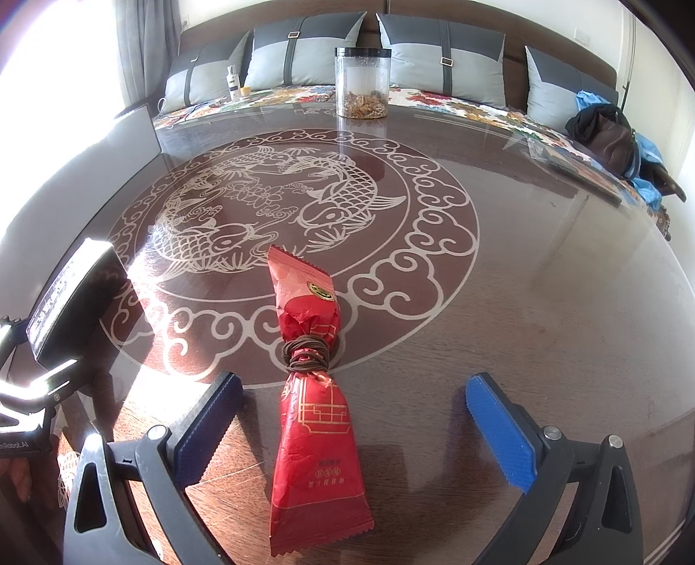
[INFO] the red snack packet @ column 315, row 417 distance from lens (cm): 8.0
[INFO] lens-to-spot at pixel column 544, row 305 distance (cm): 13.8
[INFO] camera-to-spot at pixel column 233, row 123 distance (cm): 37.1
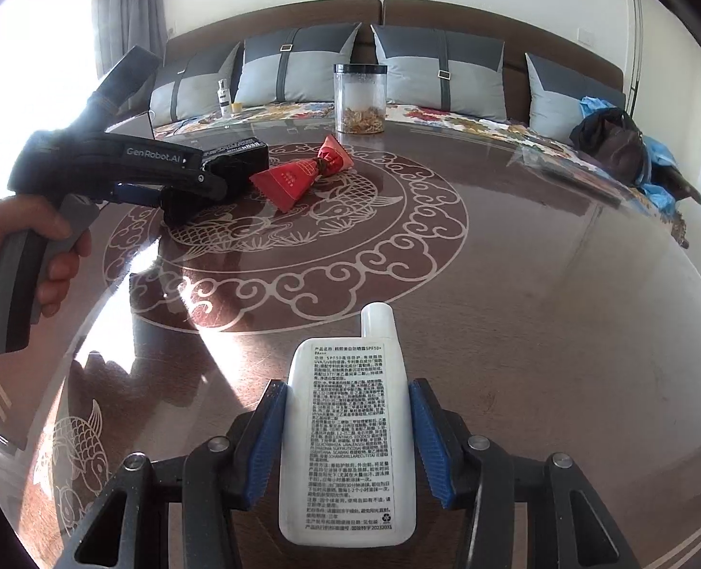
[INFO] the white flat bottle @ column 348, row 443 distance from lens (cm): 9.1
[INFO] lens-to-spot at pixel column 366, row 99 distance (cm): 39.5
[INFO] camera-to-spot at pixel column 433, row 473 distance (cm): 6.8
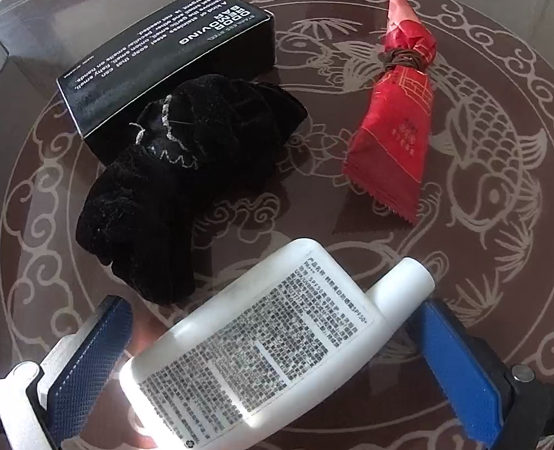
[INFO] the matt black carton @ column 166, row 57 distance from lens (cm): 12.8
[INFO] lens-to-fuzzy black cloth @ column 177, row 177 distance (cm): 11.0
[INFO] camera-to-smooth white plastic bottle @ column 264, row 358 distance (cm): 9.7
